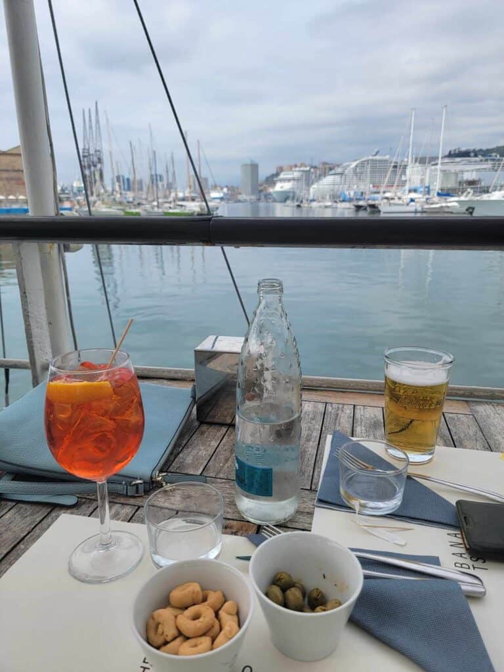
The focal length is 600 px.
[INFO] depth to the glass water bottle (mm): 668
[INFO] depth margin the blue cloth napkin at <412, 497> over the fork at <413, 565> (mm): 112
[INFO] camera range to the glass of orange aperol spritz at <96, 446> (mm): 522
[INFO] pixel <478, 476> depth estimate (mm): 683
